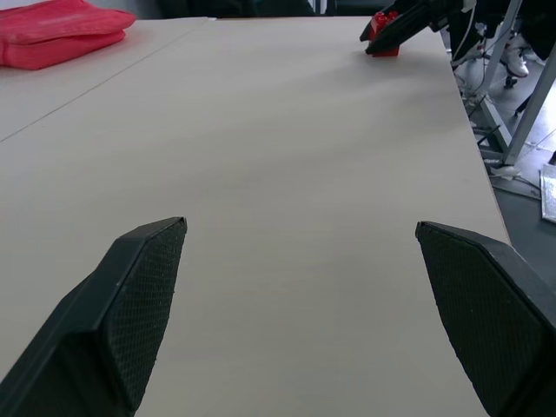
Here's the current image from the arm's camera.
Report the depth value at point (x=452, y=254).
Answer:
about 8.1 cm
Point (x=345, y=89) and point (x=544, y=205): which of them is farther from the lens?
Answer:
point (x=544, y=205)
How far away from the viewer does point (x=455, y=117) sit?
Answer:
about 30.0 cm
